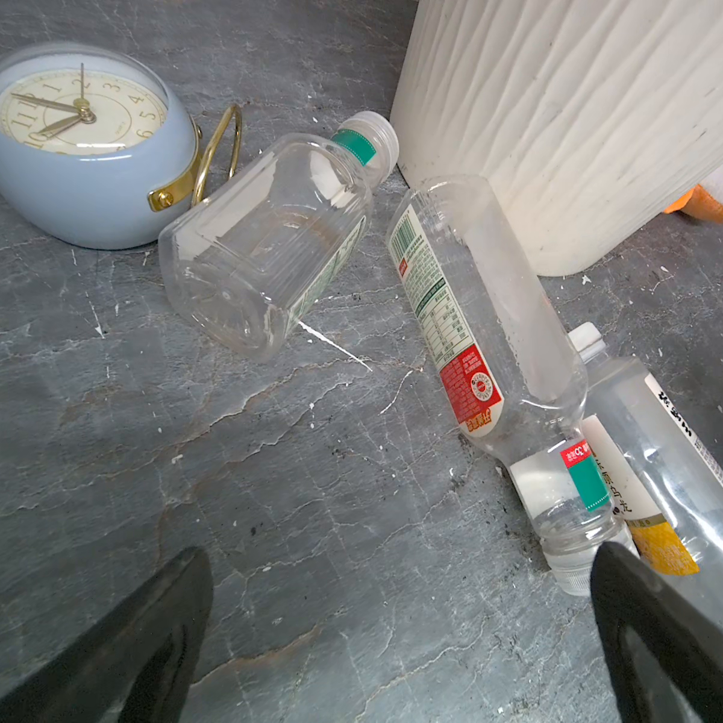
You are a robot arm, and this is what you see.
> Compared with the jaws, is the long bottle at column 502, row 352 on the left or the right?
right
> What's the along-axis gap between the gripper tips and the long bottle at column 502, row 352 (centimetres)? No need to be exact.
11 centimetres
